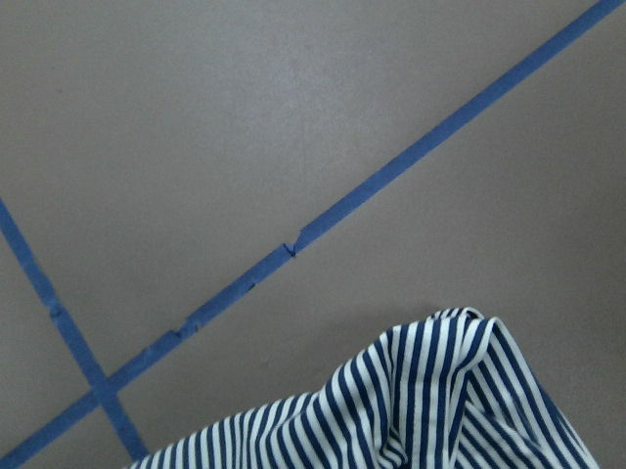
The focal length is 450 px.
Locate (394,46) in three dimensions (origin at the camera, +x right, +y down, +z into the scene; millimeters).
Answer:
(50, -116, 281)

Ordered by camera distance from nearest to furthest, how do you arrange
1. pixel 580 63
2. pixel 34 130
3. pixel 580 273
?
pixel 580 273 → pixel 580 63 → pixel 34 130

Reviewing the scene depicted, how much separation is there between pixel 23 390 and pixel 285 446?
153mm

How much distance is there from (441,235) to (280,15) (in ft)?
0.591

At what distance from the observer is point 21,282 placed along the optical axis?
0.268 meters

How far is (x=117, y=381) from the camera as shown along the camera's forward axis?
0.803ft

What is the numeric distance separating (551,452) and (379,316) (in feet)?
0.317

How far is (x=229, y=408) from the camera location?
0.767 feet

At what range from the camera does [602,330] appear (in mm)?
223

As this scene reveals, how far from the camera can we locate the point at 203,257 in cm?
25.8

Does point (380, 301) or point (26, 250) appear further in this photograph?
point (26, 250)

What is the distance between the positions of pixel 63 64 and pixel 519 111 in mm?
298

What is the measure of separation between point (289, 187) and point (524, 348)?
0.496 ft

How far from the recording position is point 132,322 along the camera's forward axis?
0.253 metres

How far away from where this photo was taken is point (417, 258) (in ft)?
0.797

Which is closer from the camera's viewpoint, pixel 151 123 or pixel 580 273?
pixel 580 273

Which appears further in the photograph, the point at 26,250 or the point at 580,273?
the point at 26,250

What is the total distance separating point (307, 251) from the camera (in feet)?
0.825

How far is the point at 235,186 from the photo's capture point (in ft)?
0.880

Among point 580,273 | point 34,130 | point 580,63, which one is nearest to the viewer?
point 580,273

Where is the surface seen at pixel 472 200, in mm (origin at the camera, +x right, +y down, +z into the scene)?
(87, -18, 248)

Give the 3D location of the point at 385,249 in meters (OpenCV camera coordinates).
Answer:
(0.039, 0.009, 0.246)

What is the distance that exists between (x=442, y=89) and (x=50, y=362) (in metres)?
0.274
